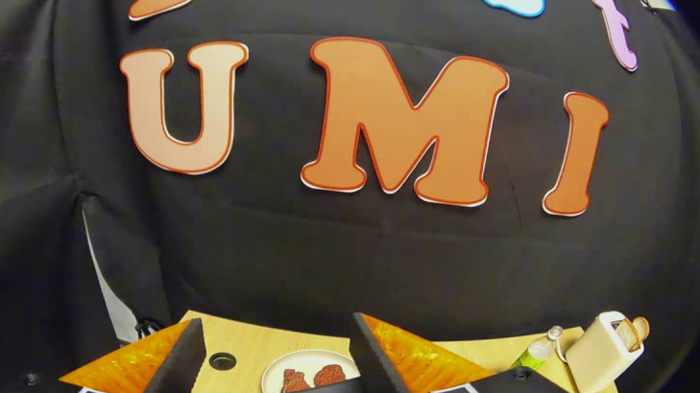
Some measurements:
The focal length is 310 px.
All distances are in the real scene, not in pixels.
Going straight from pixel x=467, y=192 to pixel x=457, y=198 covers 2.5 cm.
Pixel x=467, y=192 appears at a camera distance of 58.1 cm.
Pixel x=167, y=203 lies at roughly 63.7 cm from the camera.
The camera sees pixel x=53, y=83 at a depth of 46.9 cm.
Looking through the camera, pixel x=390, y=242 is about 62.2 cm away.
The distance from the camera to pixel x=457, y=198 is 58.6 cm.
